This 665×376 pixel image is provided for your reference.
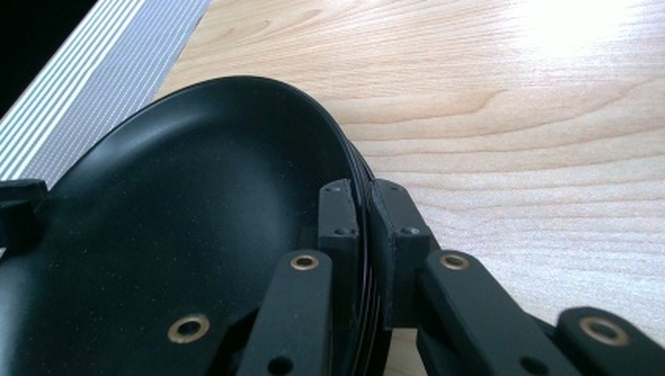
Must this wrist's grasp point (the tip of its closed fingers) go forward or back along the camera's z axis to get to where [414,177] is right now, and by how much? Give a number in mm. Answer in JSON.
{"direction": "forward", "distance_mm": 51}

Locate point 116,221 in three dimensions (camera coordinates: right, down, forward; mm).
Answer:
(-126, 20, 199)

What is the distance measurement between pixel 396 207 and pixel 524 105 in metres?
0.113

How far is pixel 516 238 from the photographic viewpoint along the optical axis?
0.133 m

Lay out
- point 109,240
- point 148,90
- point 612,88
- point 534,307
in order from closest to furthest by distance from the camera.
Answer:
point 534,307 < point 612,88 < point 109,240 < point 148,90

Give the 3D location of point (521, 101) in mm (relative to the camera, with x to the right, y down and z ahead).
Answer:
(89, -41, 160)

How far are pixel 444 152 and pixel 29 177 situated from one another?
39.1cm

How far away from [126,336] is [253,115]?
0.125 metres

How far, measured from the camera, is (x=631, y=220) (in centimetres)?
12.1

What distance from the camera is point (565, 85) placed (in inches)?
6.09

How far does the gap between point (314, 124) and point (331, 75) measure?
0.320ft

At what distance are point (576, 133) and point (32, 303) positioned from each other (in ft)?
0.920

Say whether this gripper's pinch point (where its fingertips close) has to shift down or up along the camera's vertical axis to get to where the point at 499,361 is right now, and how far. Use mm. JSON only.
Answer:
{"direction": "down", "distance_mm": 18}

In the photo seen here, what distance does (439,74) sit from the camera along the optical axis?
18.8 cm

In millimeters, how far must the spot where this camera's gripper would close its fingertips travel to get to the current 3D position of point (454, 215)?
56

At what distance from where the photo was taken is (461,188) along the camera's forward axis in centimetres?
15.1

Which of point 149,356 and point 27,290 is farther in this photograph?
point 27,290

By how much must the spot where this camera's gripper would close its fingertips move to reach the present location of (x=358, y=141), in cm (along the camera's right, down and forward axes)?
(0.6, -3.2, 7.6)

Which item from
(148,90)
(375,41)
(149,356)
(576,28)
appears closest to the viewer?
(149,356)

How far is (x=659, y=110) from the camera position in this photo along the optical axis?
0.134 meters

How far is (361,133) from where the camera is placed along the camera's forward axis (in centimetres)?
19.0

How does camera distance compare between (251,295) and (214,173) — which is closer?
(251,295)

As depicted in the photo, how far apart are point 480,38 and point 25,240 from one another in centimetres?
27.9

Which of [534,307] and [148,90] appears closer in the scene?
[534,307]

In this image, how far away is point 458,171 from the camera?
6.13 inches

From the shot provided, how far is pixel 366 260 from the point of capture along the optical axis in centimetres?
8.4

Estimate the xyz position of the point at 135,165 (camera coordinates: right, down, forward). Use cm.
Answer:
(-12.0, -1.4, 20.8)
